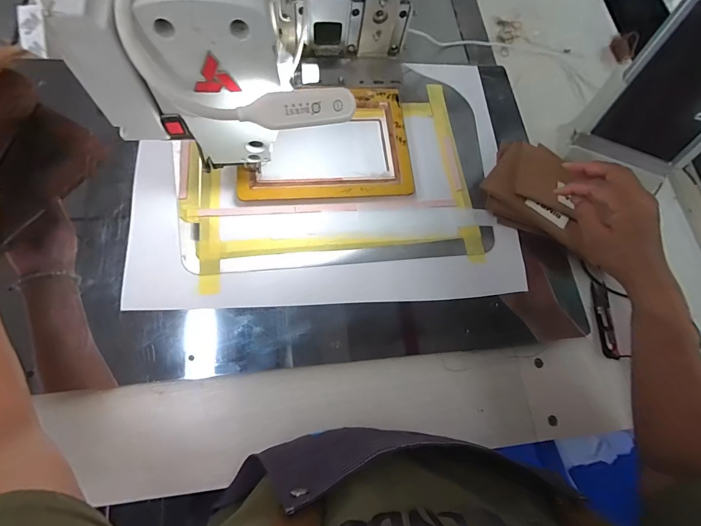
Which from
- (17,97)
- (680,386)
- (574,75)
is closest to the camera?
(680,386)

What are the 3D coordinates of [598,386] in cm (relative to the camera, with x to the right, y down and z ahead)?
(31.9, 15.9, 46.7)

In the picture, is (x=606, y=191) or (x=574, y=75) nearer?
(x=606, y=191)

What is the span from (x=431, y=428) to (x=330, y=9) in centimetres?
53.8

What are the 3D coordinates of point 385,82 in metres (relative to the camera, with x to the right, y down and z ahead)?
(0.050, -0.259, 0.522)

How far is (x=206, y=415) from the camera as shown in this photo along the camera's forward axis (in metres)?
0.399

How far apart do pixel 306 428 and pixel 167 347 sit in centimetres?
18.3

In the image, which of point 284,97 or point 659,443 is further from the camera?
point 659,443

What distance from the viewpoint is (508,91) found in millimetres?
584

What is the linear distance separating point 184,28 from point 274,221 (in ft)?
0.798

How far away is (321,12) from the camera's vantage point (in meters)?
0.478

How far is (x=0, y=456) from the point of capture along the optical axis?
0.263 m

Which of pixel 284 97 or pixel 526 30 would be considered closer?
pixel 284 97

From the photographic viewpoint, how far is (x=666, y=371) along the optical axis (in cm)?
37.3

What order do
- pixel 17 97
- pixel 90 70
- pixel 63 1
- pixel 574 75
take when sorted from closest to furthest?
pixel 63 1 → pixel 90 70 → pixel 17 97 → pixel 574 75

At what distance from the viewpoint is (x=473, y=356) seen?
450 mm

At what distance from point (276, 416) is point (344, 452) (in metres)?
0.150

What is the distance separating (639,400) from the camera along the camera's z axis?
0.403m

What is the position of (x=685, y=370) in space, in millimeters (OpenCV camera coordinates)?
(334, 107, 362)

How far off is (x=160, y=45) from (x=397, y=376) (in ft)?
1.268

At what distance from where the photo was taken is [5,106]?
0.432 metres

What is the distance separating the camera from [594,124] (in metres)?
0.504

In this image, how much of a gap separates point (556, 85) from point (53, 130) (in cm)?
77.5
